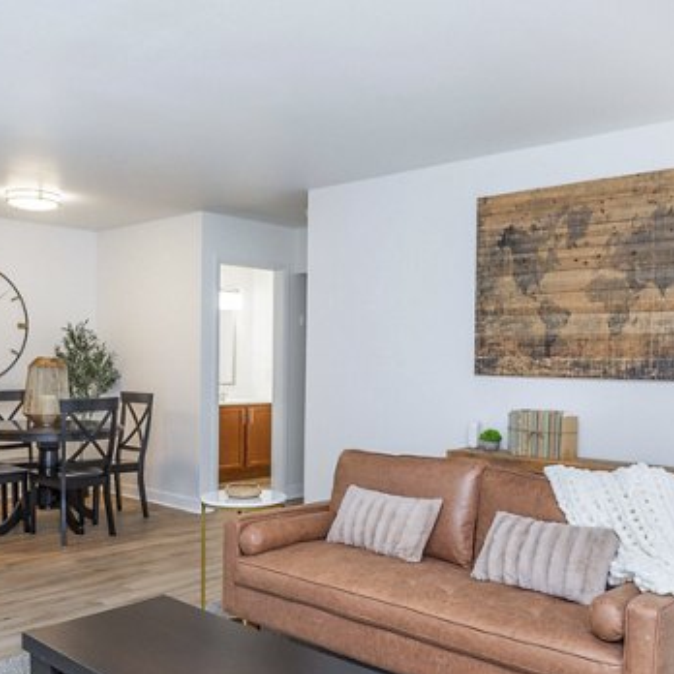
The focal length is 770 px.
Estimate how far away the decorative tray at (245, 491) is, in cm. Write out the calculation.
Endpoints: (224, 492), (263, 491)
Actual size ≈ 18.8 cm
Size in the image = sqrt((263 - 224)^2 + (492 - 491)^2) = 39 px
Depth = focal length * actual size / size in the image = 770 * 18.8 / 39 = 371.2 cm
